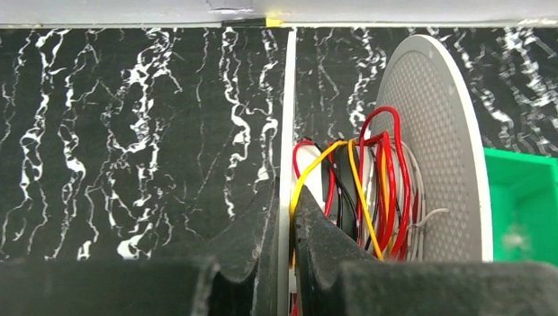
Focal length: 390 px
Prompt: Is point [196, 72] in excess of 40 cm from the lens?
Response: Yes

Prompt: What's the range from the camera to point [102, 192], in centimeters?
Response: About 50.3 cm.

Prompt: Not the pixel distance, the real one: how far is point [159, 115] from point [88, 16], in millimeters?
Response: Straight line: 215 mm.

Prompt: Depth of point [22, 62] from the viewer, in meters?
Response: That's 0.576 m.

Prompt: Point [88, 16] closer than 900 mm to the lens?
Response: Yes

